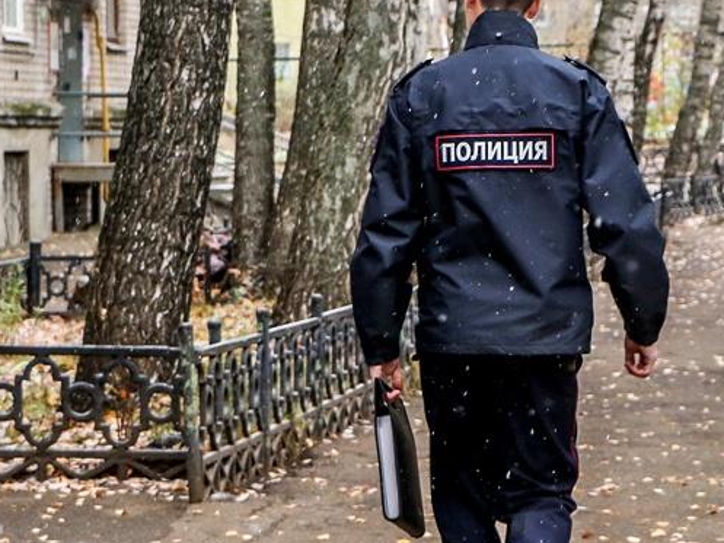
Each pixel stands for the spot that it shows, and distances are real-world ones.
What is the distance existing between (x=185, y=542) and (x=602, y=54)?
13.5m

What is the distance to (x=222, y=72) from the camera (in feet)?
36.6

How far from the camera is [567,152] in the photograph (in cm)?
558

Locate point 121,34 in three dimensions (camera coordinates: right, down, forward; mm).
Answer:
(-3777, -3744, 32114)

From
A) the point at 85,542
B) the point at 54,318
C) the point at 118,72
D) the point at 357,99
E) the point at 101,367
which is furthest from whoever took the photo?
the point at 118,72

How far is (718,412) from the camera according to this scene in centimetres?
1222

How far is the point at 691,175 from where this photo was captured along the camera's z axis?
28923mm

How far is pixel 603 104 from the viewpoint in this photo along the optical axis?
5.63m

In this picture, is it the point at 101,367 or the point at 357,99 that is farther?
the point at 357,99

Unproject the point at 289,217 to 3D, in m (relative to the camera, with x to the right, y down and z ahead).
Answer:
(-0.58, -0.43, 16.23)

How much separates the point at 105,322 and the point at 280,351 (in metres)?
1.21

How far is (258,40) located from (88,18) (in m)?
11.2

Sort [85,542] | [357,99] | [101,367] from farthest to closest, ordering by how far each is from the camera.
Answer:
1. [357,99]
2. [101,367]
3. [85,542]

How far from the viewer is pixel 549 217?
558 centimetres

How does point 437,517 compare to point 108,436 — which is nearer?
point 437,517

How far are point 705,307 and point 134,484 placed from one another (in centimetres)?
996

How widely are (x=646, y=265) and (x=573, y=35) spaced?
4969cm

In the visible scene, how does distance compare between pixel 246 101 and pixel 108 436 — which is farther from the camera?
pixel 246 101

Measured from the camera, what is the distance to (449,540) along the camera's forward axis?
5.72m

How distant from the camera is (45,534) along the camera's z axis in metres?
8.68

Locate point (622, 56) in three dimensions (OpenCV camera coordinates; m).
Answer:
(2.78, -2.30, 21.32)

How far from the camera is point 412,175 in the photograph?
5629 millimetres

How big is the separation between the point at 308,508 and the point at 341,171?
475 cm
